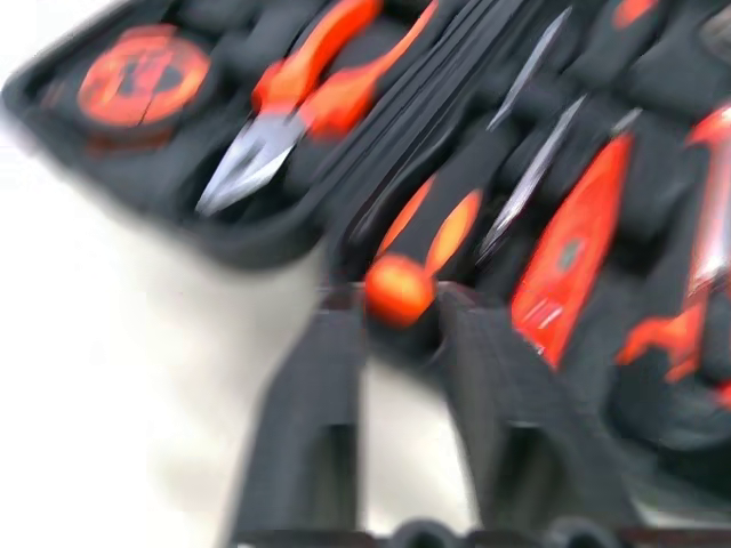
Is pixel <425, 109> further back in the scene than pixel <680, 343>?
Yes
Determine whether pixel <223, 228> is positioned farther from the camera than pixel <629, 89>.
No
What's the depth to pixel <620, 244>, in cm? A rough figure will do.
15
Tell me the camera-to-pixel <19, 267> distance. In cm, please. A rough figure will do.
16
